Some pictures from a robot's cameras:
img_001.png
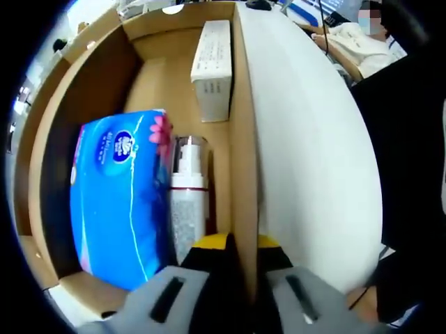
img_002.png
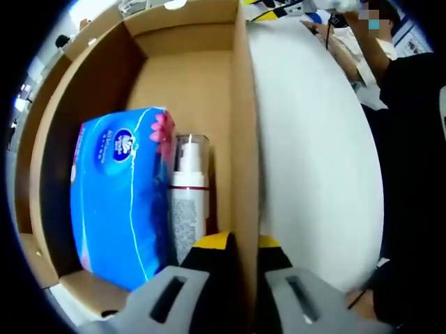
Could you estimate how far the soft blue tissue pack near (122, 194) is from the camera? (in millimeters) Depth: 69 mm.
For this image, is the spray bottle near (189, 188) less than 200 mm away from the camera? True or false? True.
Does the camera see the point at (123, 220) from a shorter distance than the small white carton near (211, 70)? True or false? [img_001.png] True.
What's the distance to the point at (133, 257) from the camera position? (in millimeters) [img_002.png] Approximately 63 mm.
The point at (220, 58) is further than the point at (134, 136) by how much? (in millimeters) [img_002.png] Depth difference is 90 mm.
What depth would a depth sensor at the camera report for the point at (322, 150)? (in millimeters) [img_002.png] 151 mm.
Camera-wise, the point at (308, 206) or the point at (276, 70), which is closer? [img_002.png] The point at (308, 206) is closer.
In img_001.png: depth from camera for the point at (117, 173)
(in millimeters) Maybe 70 mm.
